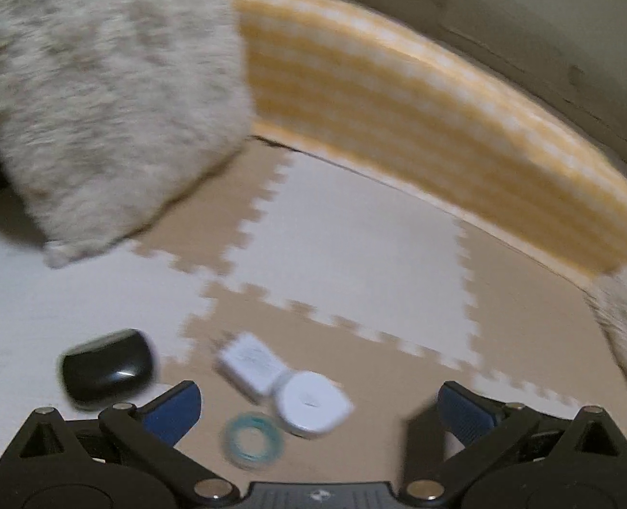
Say the depth of point column 341, row 197. Report lengths in millimeters. -> approx. 495 mm
Is the floor mat @ column 359, row 248 located more distant from the camera compared to point column 307, row 406? (Y/N) -> Y
depth check: point column 467, row 477 vs point column 460, row 73, which is farther -> point column 460, row 73
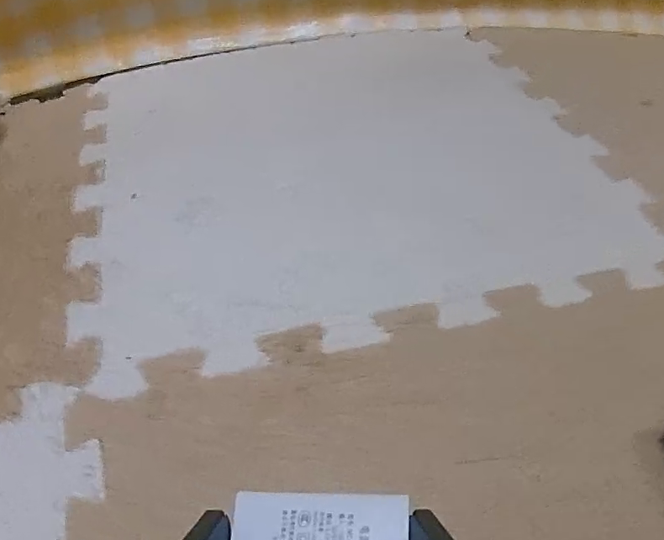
Say the depth of point column 408, row 249. Report lengths in millimeters. -> approx. 279 mm
Is point column 207, row 140 located more distant from the camera compared to point column 208, row 314? (Y/N) -> Y
depth check: point column 54, row 127 vs point column 320, row 487, which is farther -> point column 54, row 127
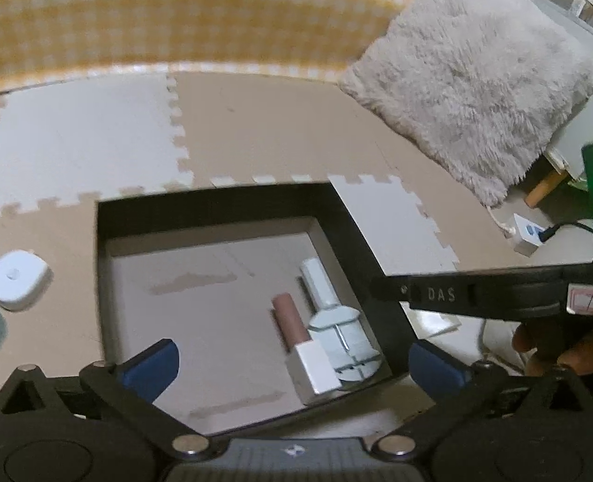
Say the depth of the black open box @ column 220, row 205. Report lengths in millimeters. -> approx. 282 mm
Is point column 479, row 175 located more distant from the camera compared to the yellow checked bolster @ column 155, row 9? (Y/N) -> Y
depth check: the white cap @ column 313, row 372 vs point column 255, row 107, which is farther -> point column 255, row 107
